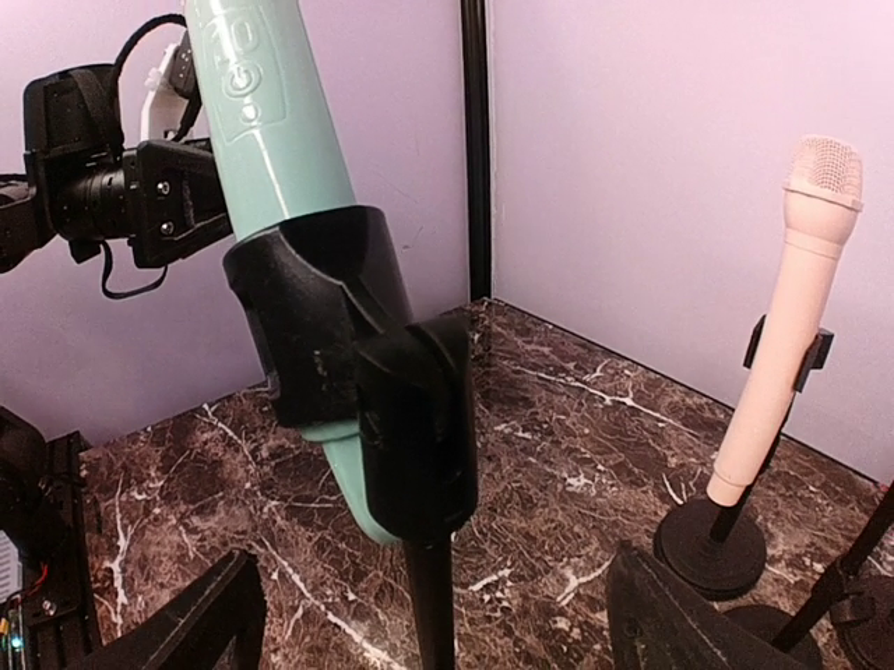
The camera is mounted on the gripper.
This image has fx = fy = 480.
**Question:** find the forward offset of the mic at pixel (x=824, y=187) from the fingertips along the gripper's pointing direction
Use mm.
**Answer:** The fingertips would draw level with the mic at pixel (x=824, y=187) after a forward move of 132 mm.

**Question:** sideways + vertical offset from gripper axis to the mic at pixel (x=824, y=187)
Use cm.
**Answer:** The sideways and vertical offset from the gripper's axis to the mic at pixel (x=824, y=187) is 19.7 cm to the right and 7.8 cm up.

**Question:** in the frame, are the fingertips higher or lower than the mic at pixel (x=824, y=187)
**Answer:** The fingertips are lower in the frame.

